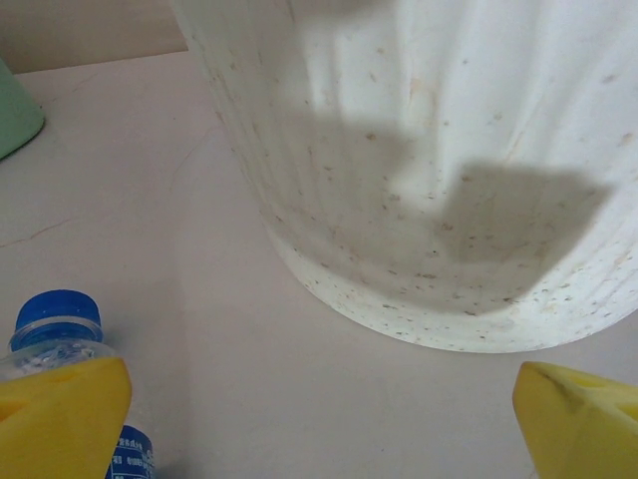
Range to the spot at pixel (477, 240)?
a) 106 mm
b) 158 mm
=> a
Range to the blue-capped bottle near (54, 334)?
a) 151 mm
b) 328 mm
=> a
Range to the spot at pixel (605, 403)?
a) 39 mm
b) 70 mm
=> b
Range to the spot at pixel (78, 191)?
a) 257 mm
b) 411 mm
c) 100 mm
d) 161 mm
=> a
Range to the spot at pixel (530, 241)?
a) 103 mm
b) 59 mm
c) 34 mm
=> a
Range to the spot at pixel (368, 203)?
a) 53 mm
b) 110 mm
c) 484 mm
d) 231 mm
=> b
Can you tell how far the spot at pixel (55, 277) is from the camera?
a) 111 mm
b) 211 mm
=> b
